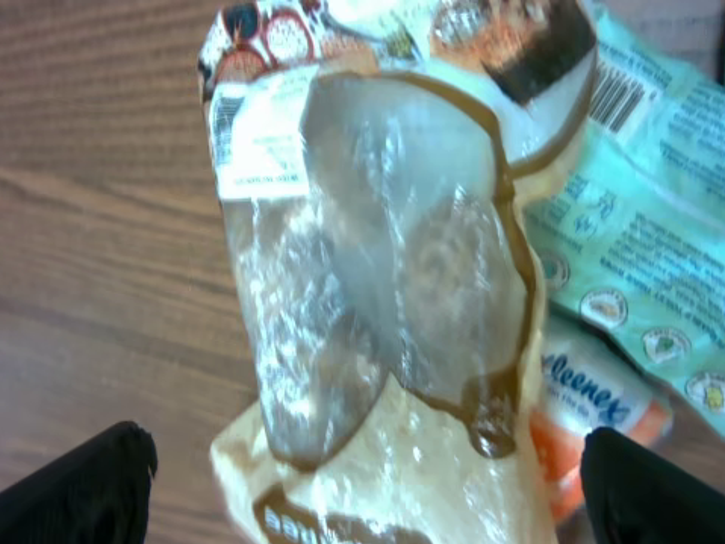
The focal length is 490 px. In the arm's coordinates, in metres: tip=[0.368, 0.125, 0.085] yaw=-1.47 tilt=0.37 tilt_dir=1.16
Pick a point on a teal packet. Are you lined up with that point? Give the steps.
Teal packet: at (700, 234)
Where the gripper would land: (430, 358)
Error right in the picture ≈ 0.066 m
Error up in the picture ≈ 0.036 m
Picture right, in the arm's axes = (cos(yaw), sin(yaw)) = (cos(-1.47), sin(-1.47)) = (0.101, -0.995)
Picture up, in the arm's axes = (-sin(yaw), cos(yaw)) = (0.995, 0.101)
Move = error right · picture right + error up · picture up = 0.066 · (0.101, -0.995) + 0.036 · (0.995, 0.101) = (0.042, -0.062) m
Target = tip + move = (0.368, 0.125) + (0.042, -0.062) = (0.410, 0.063) m
Length of the move = √(0.042² + (-0.062)²) = 0.075 m
Lined up (within 0.02 m)? 0.075 ≥ 0.02, so no
